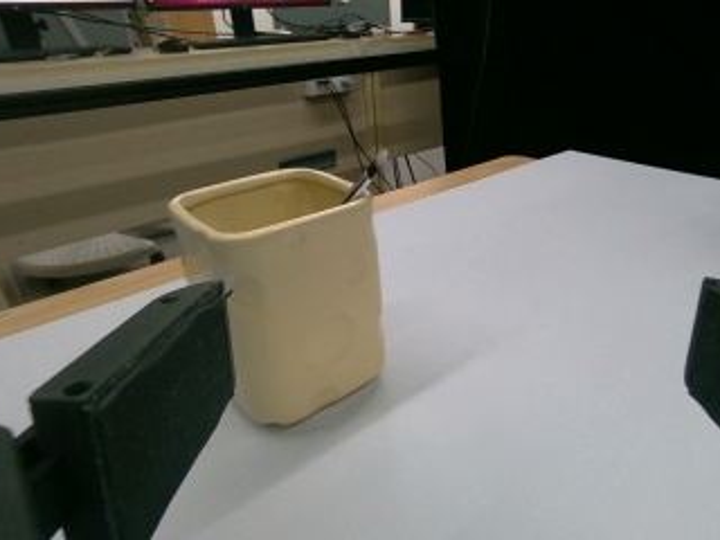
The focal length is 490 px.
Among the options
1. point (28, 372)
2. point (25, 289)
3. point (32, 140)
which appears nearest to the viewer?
point (28, 372)

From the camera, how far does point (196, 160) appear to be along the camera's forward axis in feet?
4.775

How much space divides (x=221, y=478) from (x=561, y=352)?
0.198 metres

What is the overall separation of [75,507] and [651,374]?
279mm

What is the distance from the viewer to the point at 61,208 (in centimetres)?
131.0

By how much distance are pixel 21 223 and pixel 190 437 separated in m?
1.442

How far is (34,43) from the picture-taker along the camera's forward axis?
62.09 inches

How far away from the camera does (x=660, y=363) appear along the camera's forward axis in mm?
265

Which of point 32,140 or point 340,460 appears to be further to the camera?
point 32,140

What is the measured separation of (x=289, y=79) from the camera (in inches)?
45.87

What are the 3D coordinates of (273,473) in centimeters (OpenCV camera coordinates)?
(-3.9, 9.4, 23.0)

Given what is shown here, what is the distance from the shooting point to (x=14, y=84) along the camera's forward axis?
1124mm

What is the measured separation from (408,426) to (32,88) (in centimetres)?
126.7

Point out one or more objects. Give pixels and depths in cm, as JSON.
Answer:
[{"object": "cup", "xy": [286, 295], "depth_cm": 22.3}]

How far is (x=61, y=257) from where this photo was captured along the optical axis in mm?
1780

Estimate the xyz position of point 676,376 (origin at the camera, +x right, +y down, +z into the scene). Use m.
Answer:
(0.175, 0.059, 0.254)

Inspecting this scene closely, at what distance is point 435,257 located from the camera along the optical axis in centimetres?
41.5

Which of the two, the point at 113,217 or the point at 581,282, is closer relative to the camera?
the point at 581,282
